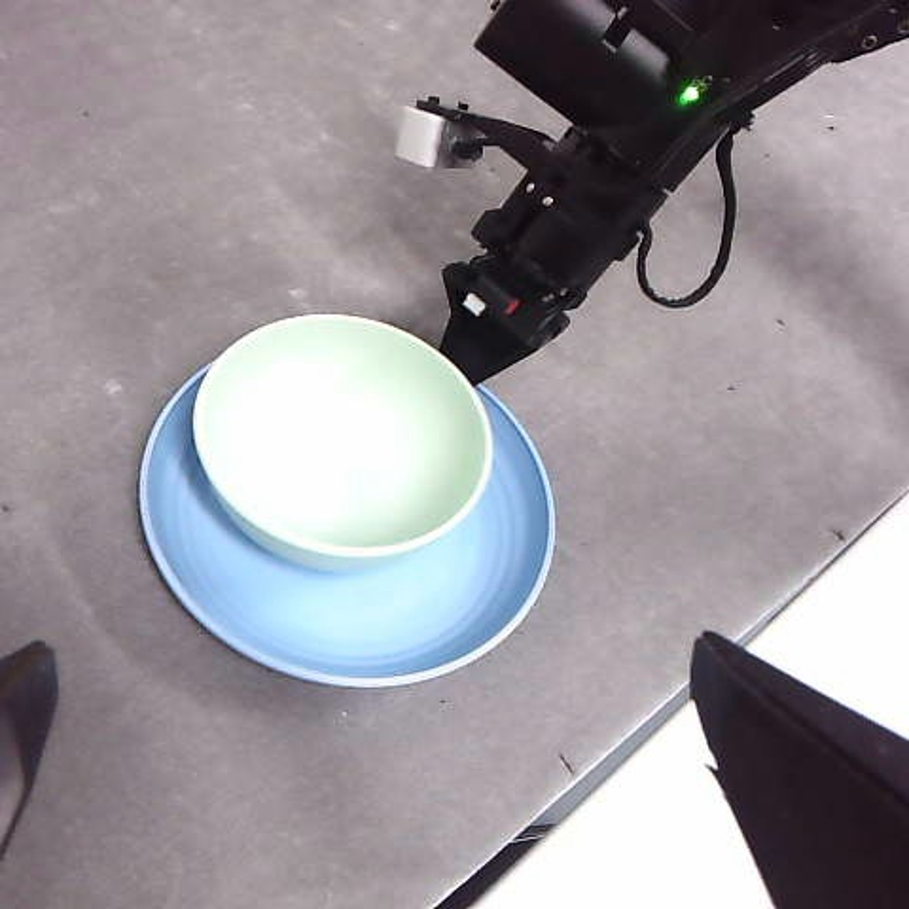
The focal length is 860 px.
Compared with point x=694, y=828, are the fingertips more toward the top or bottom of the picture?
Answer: top
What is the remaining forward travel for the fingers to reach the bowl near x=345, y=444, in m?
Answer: about 0.31m
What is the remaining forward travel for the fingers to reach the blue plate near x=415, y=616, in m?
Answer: about 0.24m
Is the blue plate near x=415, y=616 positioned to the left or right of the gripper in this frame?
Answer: right
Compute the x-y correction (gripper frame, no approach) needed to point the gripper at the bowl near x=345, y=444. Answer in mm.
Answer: 18mm left, 76mm down
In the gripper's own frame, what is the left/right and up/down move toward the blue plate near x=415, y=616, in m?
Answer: 0.02m right, 0.14m down
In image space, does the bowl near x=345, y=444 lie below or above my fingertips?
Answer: above
